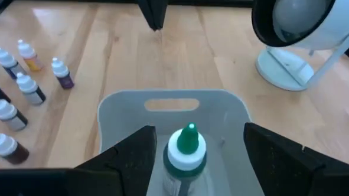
How far is the fingertip position from the green food coloring bottle at (185, 158)? About 1.2in
